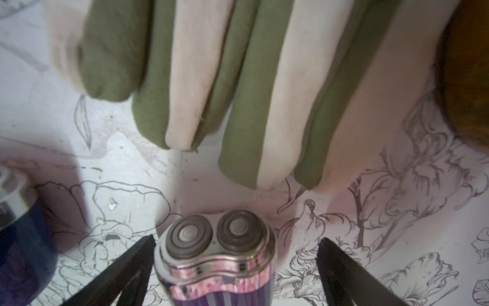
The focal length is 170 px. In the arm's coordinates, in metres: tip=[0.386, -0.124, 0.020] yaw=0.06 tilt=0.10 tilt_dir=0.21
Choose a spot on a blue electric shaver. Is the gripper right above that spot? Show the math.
Blue electric shaver: at (216, 254)
Spot straight below the gripper: (235, 231)
Offset right in the picture ~ -0.010 m
Offset up in the picture ~ 0.022 m (as if seen from straight overhead; perspective puts the point's pixel below the landing spot)
Picture right, in the arm's axes = (cos(yaw), sin(yaw)) = (cos(0.06), sin(0.06)) = (0.998, 0.060)
Picture up, in the arm's axes = (-sin(yaw), cos(yaw)) = (-0.060, 0.998)
Move = offset right * picture right + offset up * picture up = -0.010 * (0.998, 0.060) + 0.022 * (-0.060, 0.998) = (-0.011, 0.021) m
Target = tip + move = (0.386, -0.124) + (-0.011, 0.021) = (0.375, -0.103) m
Length of the move = sqrt((-0.011)**2 + 0.021**2) = 0.024 m
Lined up (within 0.02 m)? 0.024 >= 0.02, so no
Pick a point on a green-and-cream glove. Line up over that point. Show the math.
Green-and-cream glove: at (185, 79)
Spot straight below the gripper: (235, 231)
Offset right in the picture ~ -0.016 m
Offset up in the picture ~ 0.082 m
Picture right, in the arm's axes = (cos(yaw), sin(yaw)) = (cos(0.06), sin(0.06)) = (0.998, 0.060)
Picture up, in the arm's axes = (-sin(yaw), cos(yaw)) = (-0.060, 0.998)
Move = offset right * picture right + offset up * picture up = -0.016 * (0.998, 0.060) + 0.082 * (-0.060, 0.998) = (-0.021, 0.081) m
Target = tip + move = (0.386, -0.124) + (-0.021, 0.081) = (0.365, -0.043) m
Length of the move = sqrt((-0.021)**2 + 0.081**2) = 0.084 m
Already lined up (within 0.02 m)? 0.084 >= 0.02, so no
